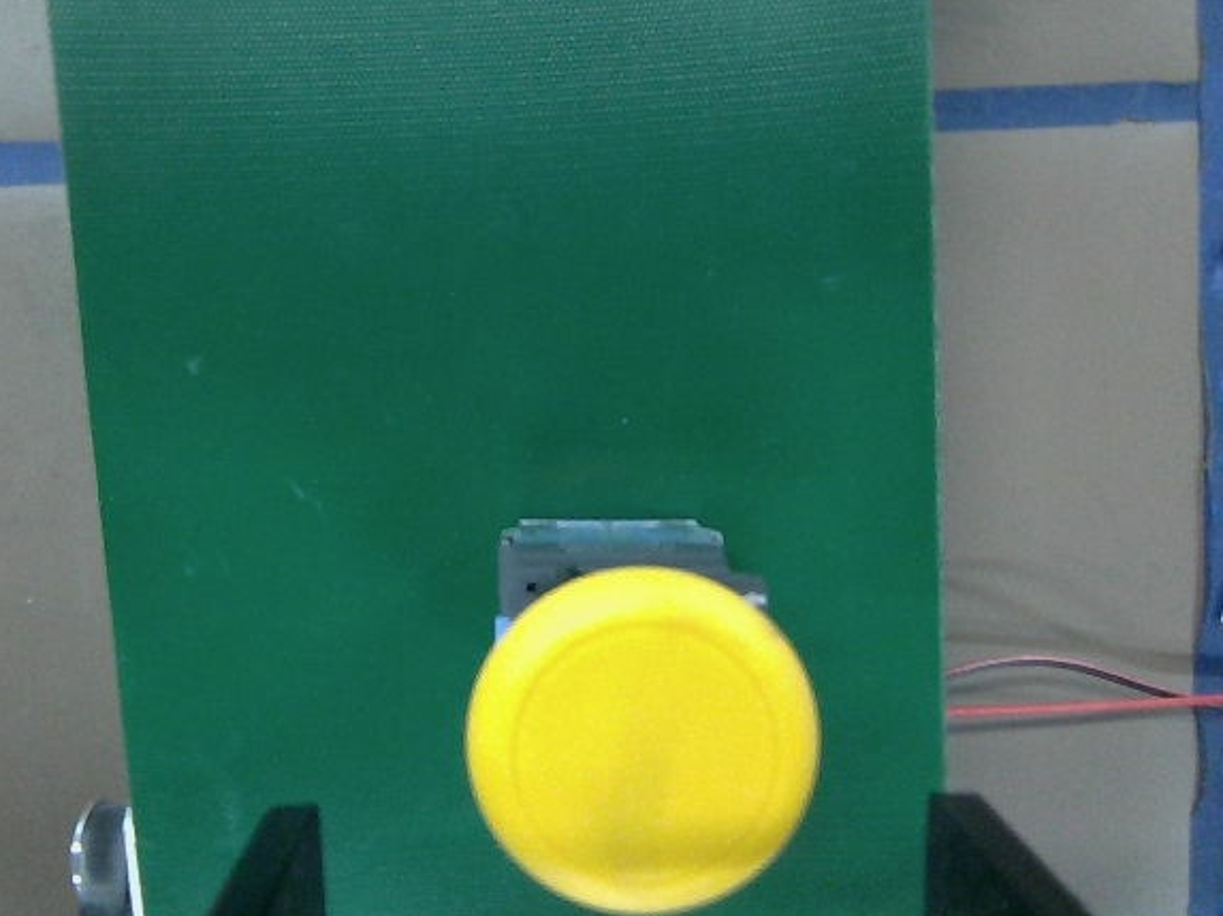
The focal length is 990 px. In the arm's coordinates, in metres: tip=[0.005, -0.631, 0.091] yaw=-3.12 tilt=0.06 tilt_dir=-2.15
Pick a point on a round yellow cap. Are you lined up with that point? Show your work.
Round yellow cap: pixel (641, 735)
Going straight down, the gripper lands at: (617, 821)
Offset right in the picture: about 0.000 m
Offset up in the picture: about 0.023 m
Picture right, in the arm's axes = (cos(yaw), sin(yaw)) = (cos(-3.12), sin(-3.12)) = (-1.000, -0.022)
Picture up, in the arm's axes = (-sin(yaw), cos(yaw)) = (0.022, -1.000)
Move = offset right * picture right + offset up * picture up = 0.000 * (-1.000, -0.022) + 0.023 * (0.022, -1.000) = (0.001, -0.023) m
Goal = tip + move = (0.005, -0.631) + (0.001, -0.023) = (0.006, -0.654) m
Length of the move = sqrt(0.001^2 + (-0.023)^2) = 0.023 m
Lined up (within 0.02 m)? 0.023 >= 0.02, so no
